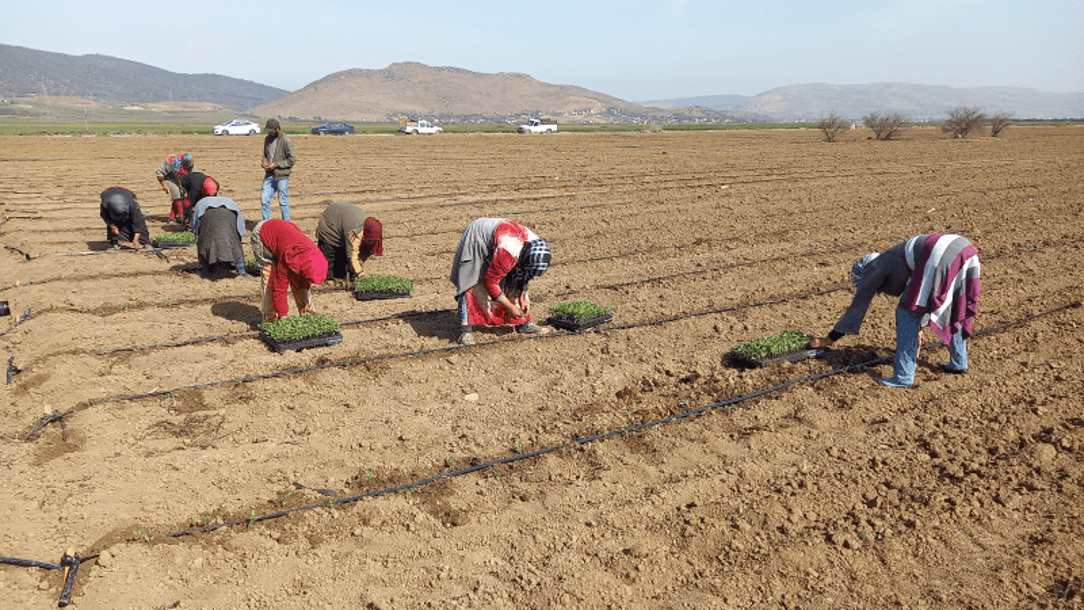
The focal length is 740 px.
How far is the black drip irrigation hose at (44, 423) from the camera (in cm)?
552.3
